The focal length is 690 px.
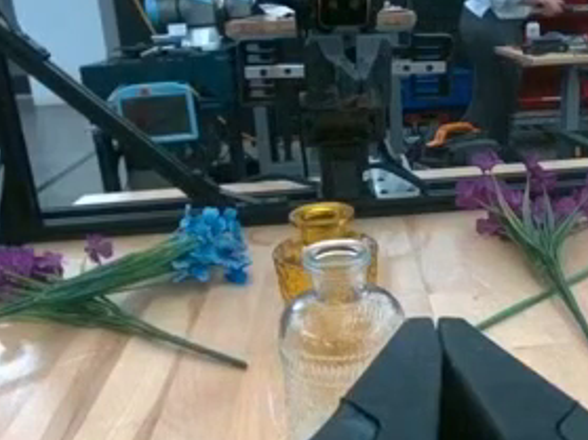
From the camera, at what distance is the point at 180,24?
276.0 centimetres

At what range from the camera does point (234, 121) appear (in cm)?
290.5

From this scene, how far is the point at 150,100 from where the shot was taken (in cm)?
272.8

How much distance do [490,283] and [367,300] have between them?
0.273 m

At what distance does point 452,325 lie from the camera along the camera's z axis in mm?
101

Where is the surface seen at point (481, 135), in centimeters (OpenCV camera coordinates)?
(64.2, -28.8, 227.4)

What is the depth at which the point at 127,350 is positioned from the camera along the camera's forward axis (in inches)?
20.63

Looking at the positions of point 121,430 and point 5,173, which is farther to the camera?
point 5,173

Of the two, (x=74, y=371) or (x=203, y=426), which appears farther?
(x=74, y=371)

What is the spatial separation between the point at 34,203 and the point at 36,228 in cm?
2.8

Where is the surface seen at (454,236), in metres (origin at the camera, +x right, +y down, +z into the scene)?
(0.163, 0.017, 0.679)

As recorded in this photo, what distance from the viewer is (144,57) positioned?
2.808 metres

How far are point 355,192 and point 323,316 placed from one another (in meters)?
0.444

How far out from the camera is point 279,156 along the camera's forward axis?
3.055m

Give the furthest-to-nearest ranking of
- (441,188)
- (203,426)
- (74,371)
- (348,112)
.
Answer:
(441,188) > (348,112) > (74,371) > (203,426)

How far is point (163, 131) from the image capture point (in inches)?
109.61

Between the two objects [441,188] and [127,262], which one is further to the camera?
[441,188]

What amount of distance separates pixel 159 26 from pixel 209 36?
0.217 m

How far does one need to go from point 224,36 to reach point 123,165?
0.706 metres

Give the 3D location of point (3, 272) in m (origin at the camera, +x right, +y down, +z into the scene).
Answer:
(-0.247, 0.045, 0.617)

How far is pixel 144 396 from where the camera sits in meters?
0.457

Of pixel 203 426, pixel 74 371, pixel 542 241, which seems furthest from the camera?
pixel 542 241

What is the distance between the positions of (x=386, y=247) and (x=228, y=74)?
2201 millimetres
